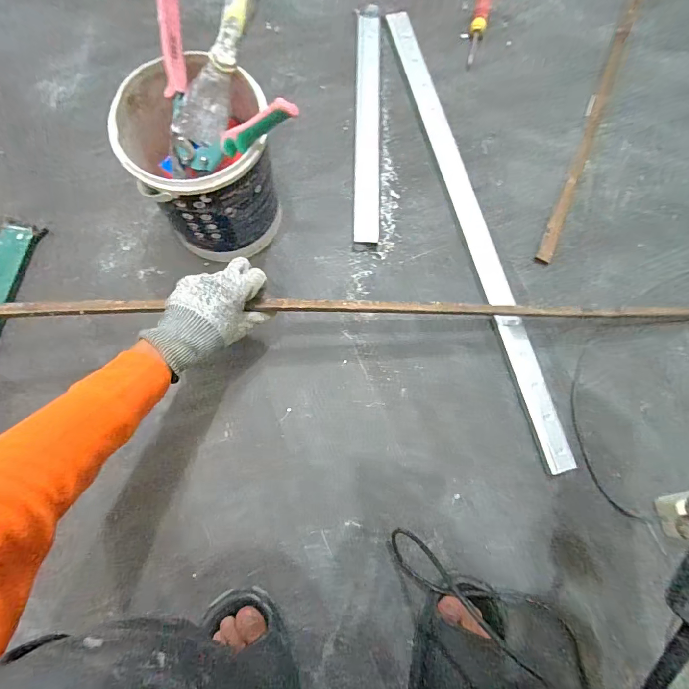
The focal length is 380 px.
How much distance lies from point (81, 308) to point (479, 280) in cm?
56.6

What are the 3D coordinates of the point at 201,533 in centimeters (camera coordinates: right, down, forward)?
(-20.8, 27.6, 52.9)

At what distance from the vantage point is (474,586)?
0.51 m

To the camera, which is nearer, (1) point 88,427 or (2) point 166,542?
(1) point 88,427

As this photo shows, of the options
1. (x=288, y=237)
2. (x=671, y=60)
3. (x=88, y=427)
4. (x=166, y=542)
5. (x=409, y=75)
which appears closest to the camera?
(x=88, y=427)

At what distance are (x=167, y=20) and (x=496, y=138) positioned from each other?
53.8 centimetres

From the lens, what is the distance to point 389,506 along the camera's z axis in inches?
21.57

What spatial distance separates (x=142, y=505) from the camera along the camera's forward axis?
1.747ft

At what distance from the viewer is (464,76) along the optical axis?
0.75m

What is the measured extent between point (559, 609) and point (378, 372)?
16.77 inches

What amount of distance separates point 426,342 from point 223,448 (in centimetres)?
35.1

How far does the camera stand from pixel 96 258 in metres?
0.61

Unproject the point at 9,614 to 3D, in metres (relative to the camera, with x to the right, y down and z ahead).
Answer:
(-0.228, 0.184, 0.242)

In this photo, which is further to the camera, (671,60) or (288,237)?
(671,60)

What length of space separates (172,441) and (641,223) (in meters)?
0.85

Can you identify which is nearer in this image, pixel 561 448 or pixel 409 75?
pixel 561 448

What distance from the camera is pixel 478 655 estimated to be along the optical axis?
0.43 m

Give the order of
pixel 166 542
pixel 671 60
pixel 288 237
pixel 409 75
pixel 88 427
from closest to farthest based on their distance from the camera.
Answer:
pixel 88 427
pixel 166 542
pixel 288 237
pixel 409 75
pixel 671 60

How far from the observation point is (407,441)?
0.58 m

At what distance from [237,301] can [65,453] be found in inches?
8.88

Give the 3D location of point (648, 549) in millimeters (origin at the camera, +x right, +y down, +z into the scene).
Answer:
(448, 304, 546)

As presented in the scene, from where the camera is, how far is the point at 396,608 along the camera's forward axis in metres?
0.51

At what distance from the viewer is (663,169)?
2.346 ft
